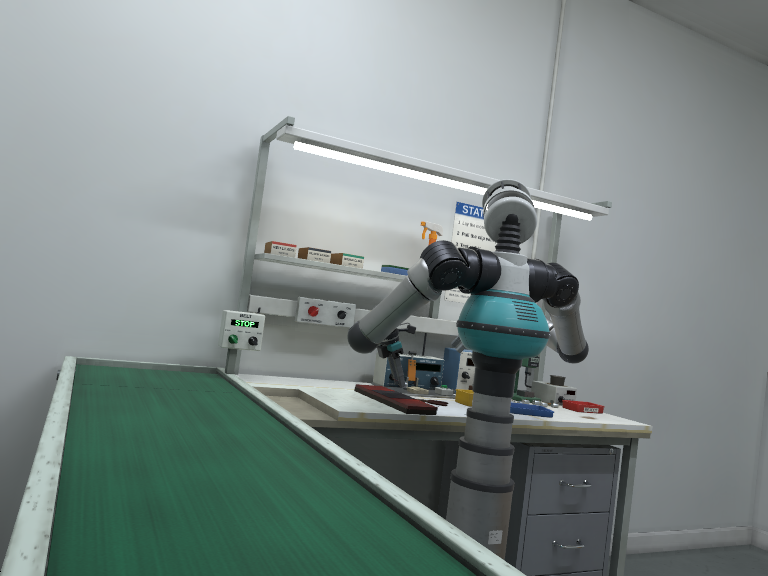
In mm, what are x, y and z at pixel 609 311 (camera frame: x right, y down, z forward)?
(1096, 114, 2954)

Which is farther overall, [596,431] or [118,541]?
[596,431]

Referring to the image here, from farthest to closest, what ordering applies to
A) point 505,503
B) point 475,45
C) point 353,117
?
1. point 475,45
2. point 353,117
3. point 505,503

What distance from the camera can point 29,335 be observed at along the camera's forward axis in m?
1.889

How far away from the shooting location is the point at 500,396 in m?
1.498

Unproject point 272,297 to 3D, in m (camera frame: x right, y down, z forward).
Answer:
(-0.408, 0.035, 2.223)

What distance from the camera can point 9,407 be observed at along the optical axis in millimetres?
1869

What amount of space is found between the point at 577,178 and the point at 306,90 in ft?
4.425

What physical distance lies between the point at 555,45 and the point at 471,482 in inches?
83.62

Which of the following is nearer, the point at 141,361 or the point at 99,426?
the point at 99,426

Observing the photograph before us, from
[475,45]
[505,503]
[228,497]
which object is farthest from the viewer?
[475,45]

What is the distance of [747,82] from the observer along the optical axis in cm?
337.1

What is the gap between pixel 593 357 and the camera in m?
2.914

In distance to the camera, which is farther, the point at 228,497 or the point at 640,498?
the point at 640,498

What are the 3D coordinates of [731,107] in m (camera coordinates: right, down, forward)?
(1.896, -0.985, 3.317)

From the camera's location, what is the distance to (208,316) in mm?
2124

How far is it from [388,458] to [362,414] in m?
0.853

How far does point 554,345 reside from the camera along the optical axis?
1.854 metres

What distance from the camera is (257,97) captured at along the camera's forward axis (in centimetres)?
218.4

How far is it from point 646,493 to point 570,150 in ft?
5.800

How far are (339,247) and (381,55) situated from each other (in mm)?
779

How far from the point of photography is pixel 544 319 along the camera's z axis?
4.949ft

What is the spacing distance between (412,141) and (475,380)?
124.7cm
